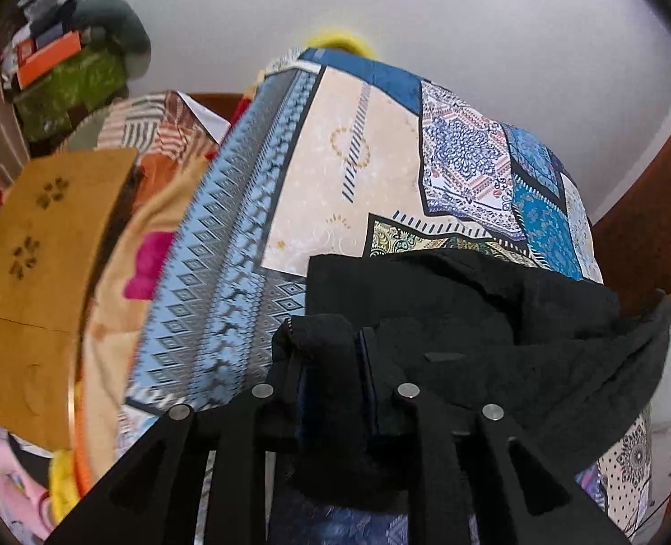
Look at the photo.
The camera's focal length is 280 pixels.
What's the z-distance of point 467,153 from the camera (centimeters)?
~37.3 centimeters.

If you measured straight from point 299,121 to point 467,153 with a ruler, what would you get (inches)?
~10.5 inches.

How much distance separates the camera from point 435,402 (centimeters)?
~6.9 centimeters.

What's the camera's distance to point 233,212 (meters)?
~0.241 meters.

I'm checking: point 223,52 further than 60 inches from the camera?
No.

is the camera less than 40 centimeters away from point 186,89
No.

